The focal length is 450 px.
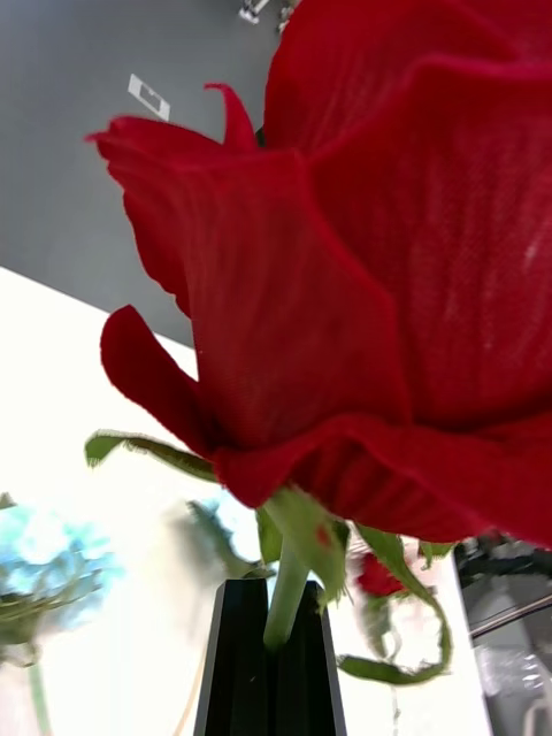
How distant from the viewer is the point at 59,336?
47.9 centimetres

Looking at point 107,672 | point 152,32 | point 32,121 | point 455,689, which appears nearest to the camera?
point 107,672

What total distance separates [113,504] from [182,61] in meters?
2.716

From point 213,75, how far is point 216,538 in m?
2.933

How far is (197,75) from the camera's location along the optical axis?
99.09 inches

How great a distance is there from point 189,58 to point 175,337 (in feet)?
6.046

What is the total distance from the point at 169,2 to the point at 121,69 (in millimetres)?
979

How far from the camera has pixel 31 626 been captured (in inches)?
13.16

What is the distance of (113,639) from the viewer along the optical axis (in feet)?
1.329

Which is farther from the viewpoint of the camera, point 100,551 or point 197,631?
point 197,631

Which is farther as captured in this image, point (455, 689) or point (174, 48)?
point (174, 48)

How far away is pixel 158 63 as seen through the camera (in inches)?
88.59

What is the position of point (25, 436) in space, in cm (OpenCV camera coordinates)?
(-22.9, 6.3, 41.5)

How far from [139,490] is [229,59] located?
3.265 m

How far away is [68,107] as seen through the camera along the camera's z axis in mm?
1676

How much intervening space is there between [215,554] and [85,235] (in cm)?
133.7

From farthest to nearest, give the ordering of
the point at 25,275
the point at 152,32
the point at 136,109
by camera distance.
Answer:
the point at 152,32, the point at 136,109, the point at 25,275

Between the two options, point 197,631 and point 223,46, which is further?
point 223,46

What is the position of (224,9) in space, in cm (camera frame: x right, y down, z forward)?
(-34.5, -254.5, 315.9)

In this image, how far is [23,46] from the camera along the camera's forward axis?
5.300ft

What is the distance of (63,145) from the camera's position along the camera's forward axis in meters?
1.591

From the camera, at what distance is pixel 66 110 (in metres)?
1.658

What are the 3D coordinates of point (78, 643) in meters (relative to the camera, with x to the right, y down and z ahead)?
(-0.167, 0.237, 0.383)
